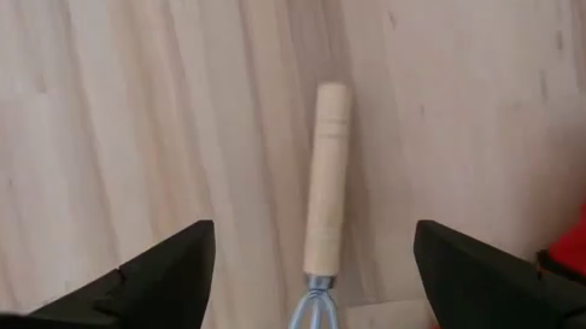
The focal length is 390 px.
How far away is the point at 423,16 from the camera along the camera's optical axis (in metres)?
0.196

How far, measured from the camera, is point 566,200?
19.6cm

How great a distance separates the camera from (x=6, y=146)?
21.3cm

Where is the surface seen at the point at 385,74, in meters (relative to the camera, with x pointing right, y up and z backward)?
(0.046, 0.045, -0.199)

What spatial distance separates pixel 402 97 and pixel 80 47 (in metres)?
0.173

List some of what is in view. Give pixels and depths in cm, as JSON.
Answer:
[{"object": "wooden-handled hand rake", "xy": [327, 182], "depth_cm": 19.6}]

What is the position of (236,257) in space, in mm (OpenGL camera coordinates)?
(-30, -50, -207)

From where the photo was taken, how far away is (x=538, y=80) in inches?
7.65

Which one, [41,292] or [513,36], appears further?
[41,292]

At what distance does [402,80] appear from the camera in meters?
0.198

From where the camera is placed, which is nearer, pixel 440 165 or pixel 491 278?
pixel 491 278

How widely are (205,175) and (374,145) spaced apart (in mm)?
89

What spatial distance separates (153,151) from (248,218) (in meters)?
0.063

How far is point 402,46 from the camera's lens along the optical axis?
198 millimetres

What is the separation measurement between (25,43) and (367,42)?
184 mm

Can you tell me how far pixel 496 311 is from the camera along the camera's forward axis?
0.073 m

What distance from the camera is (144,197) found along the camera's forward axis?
8.24 inches

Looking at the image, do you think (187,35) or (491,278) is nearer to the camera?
(491,278)
